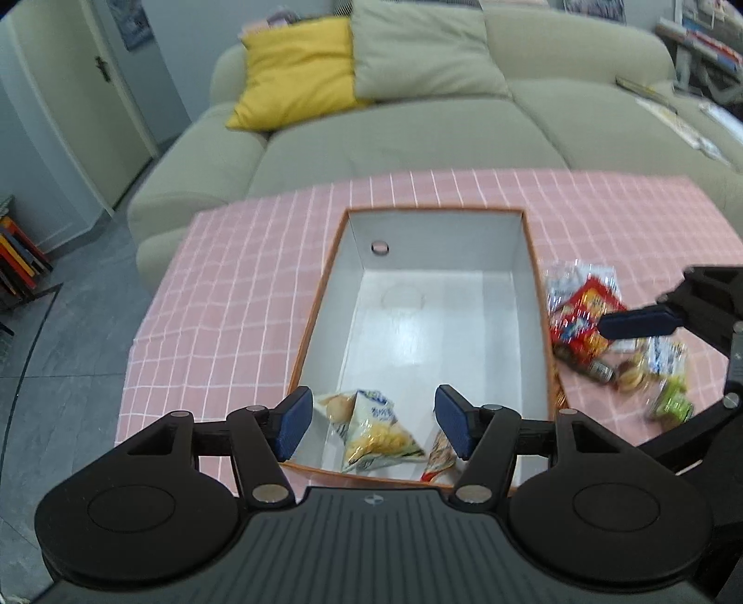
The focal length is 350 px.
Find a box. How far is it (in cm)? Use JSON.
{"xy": [426, 298], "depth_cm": 43.8}
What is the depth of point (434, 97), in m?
0.798
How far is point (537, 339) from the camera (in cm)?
29.4
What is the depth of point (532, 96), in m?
0.786
